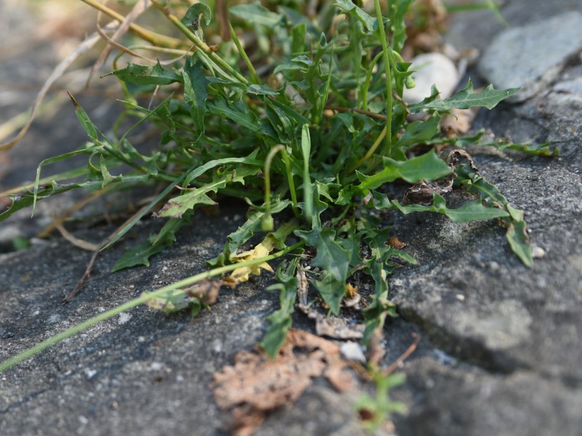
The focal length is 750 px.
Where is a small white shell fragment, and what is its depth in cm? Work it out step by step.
Location: (432, 76)
Opposite edges: (404, 97), (454, 62)
Size in pixels = √((454 - 404)² + (97 - 62)²) = 61 px
Real size ≈ 2.7 cm
Depth = focal length × real size / size in pixels = 750 × 2.7 / 61 = 33.2 cm
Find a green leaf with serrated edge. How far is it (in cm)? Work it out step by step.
Location: (455, 213)
Opposite edges: (391, 205), (507, 214)
Size in pixels = √((507 - 391)² + (214 - 205)²) = 116 px
Real size ≈ 3.9 cm
Depth = focal length × real size / size in pixels = 750 × 3.9 / 116 = 25.2 cm
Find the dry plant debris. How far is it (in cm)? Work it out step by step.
Location: (277, 379)
Opposite edges: (218, 405), (339, 350)
Size in pixels = √((339 - 218)² + (405 - 350)²) = 133 px
Real size ≈ 4.1 cm
Depth = focal length × real size / size in pixels = 750 × 4.1 / 133 = 23.1 cm
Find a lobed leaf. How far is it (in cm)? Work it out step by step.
Location: (465, 100)
Opposite edges: (407, 108), (519, 90)
Size in pixels = √((519 - 407)² + (108 - 90)²) = 113 px
Real size ≈ 4.1 cm
Depth = focal length × real size / size in pixels = 750 × 4.1 / 113 = 27.2 cm
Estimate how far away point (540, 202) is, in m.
0.26
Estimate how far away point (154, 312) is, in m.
0.26
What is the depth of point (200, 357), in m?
0.24
